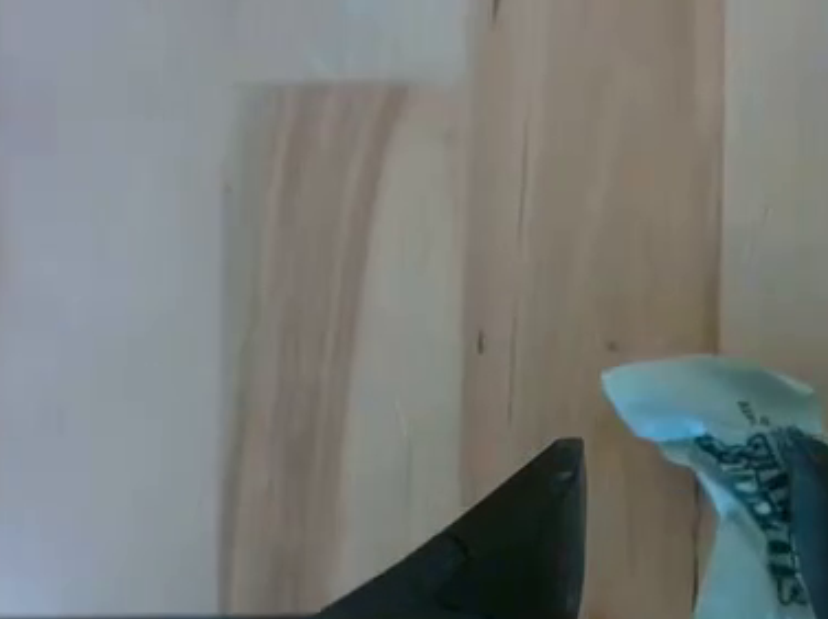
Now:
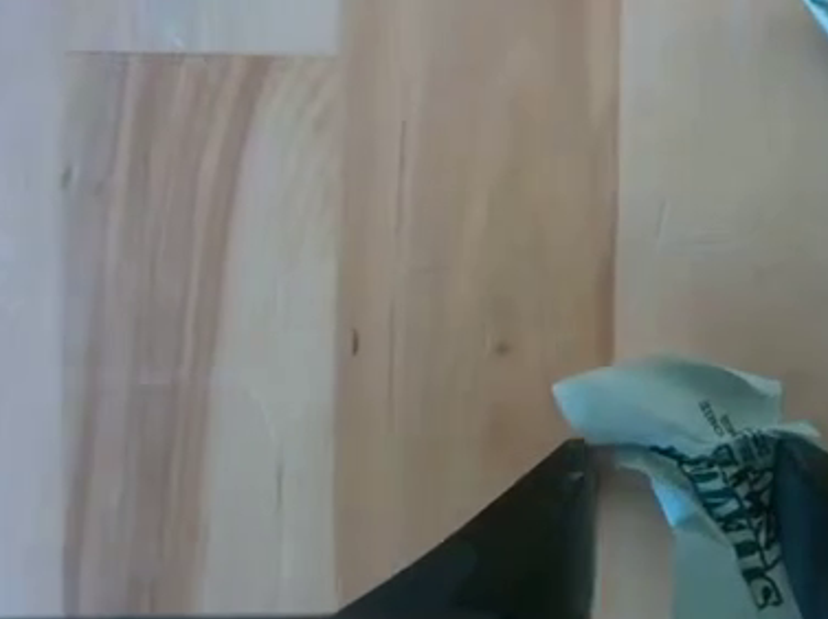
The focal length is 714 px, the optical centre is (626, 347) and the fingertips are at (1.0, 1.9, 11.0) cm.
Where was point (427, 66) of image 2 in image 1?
[547, 87]
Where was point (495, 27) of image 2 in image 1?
[609, 50]
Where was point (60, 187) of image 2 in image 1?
[222, 204]
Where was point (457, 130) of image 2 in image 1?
[574, 144]
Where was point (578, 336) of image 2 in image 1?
[685, 335]
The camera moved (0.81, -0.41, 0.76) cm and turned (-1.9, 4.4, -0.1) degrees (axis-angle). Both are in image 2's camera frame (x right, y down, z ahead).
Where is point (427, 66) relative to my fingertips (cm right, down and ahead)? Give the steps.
In image 1: (547, 87)
Lens distortion: small
Without the rotation = (547, 87) rotated by (1.9, -4.4, 0.1) degrees = (490, 56)
Parallax in x = 490 - 427 = 63 px
Pixels from centre = 490 - 626 = -136 px
Depth = (focal length · move right - pixels from centre · move ahead) / parallax = (714 · 0.81 - (-136) · 0.76) / 63 = (578.34 - (-103.36)) / 63 = 681.7 / 63 = 10.8 cm
Right of the camera = (x - centre x) · depth / focal length = (427 - 626) · 10.8 / 714 = -3.0 cm
Down from the camera = (y - centre y) · depth / focal length = (66 - 347) · 10.8 / 714 = -4.3 cm
From the fingertips = (right, down, depth) - fingertips = (-3.0, -4.3, 10.8) - (1.0, 1.9, 11.0) = (-4.0, -6.2, -0.2) cm
Between the fingers? no
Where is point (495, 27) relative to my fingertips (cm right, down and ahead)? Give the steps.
In image 1: (609, 50)
Lens distortion: small
Without the rotation = (609, 50) rotated by (1.9, -4.4, 0.1) degrees = (554, 20)
Parallax in x = 554 - 495 = 59 px
Pixels from centre = 554 - 626 = -72 px
Depth = (focal length · move right - pixels from centre · move ahead) / parallax = (714 · 0.81 - (-72) · 0.76) / 59 = (578.34 - (-54.72)) / 59 = 633.06 / 59 = 10.7 cm
Right of the camera = (x - centre x) · depth / focal length = (495 - 626) · 10.7 / 714 = -2.0 cm
Down from the camera = (y - centre y) · depth / focal length = (27 - 347) · 10.7 / 714 = -4.8 cm
From the fingertips = (right, down, depth) - fingertips = (-2.0, -4.8, 10.7) - (1.0, 1.9, 11.0) = (-3.0, -6.7, -0.3) cm
Between the fingers? no
